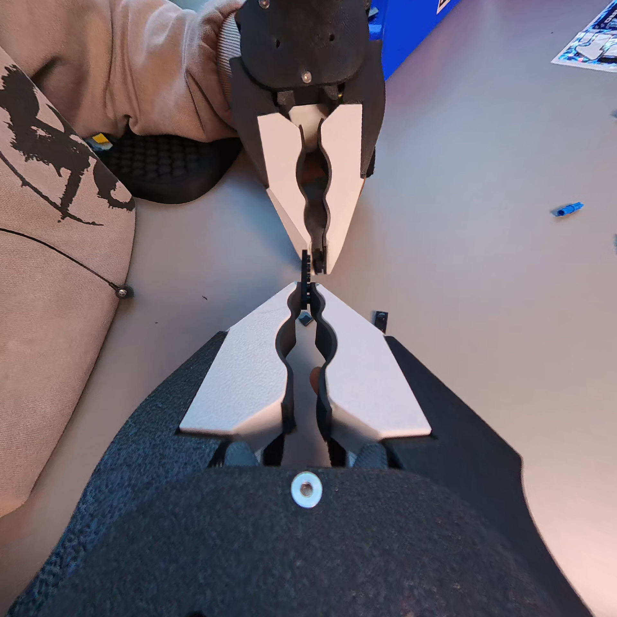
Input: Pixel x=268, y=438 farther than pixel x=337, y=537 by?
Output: Something like 2.8 cm.
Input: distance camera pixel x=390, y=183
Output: It's 22.8 cm away.
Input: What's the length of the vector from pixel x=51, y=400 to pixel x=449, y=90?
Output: Roughly 43.8 cm in a straight line.
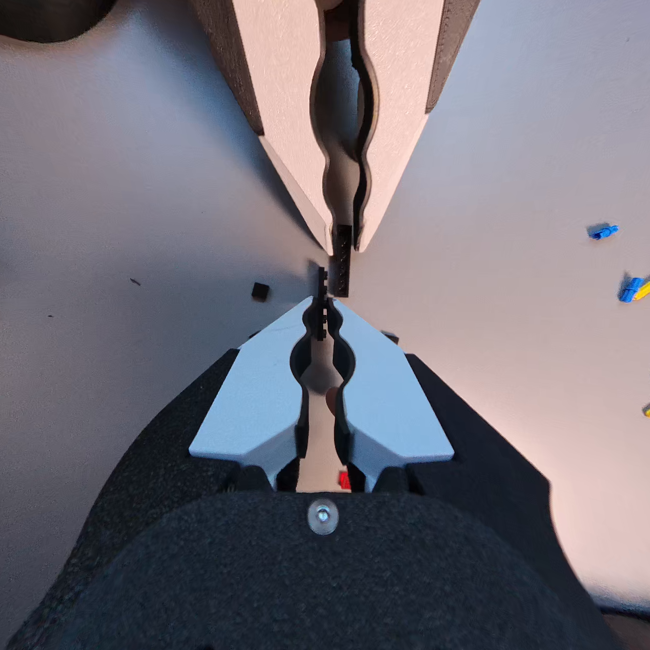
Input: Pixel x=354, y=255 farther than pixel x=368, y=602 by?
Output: Something like 11.7 cm.
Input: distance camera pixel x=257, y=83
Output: It's 9.2 cm away.
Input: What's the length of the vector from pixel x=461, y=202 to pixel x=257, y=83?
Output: Roughly 12.6 cm in a straight line.
